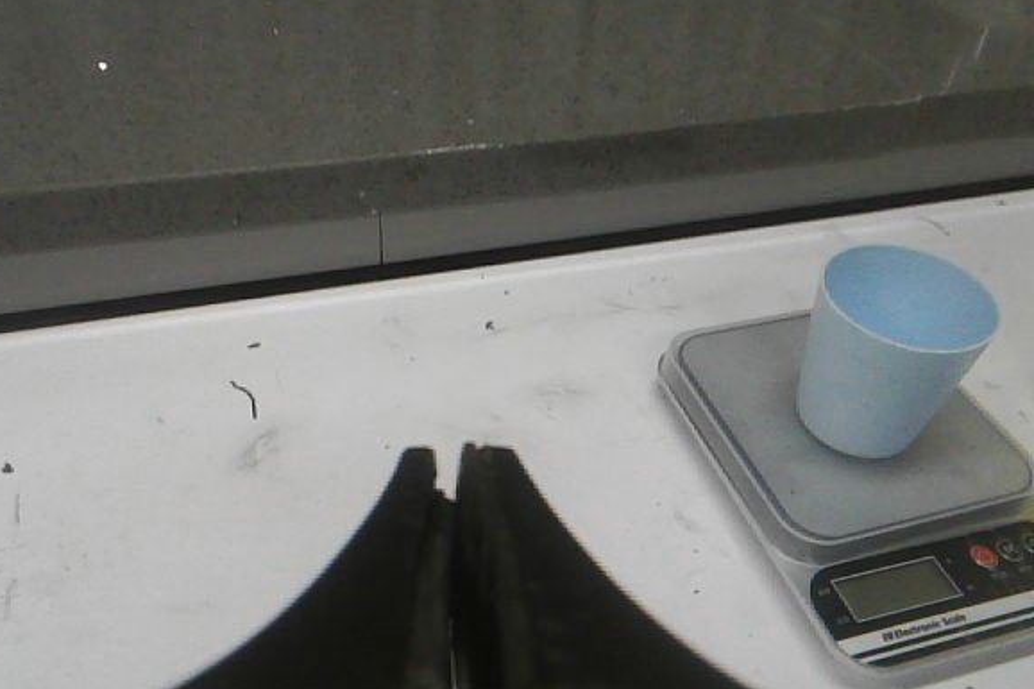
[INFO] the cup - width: 7 cm
